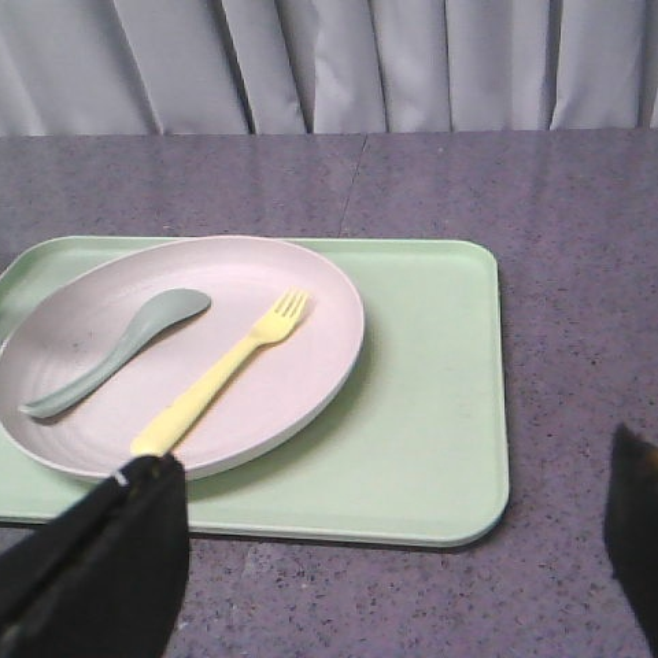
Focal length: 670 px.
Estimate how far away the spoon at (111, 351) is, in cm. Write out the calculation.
Physical span: about 13.8 cm
Opposite edges: (28, 413), (196, 290)
Apparent span = sqrt((196 - 28)^2 + (413 - 290)^2) = 208 px
Distance = focal length * physical span / apparent span = 670 * 13.8 / 208 = 44.5 cm
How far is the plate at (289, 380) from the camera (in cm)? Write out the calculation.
Physical span: about 21.9 cm
Opposite edges: (1, 424), (360, 297)
Apparent span = sqrt((360 - 1)^2 + (424 - 297)^2) = 381 px
Distance = focal length * physical span / apparent span = 670 * 21.9 / 381 = 38.5 cm
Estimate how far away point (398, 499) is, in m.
0.351
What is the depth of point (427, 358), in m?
0.435
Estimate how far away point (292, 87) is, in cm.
73.4
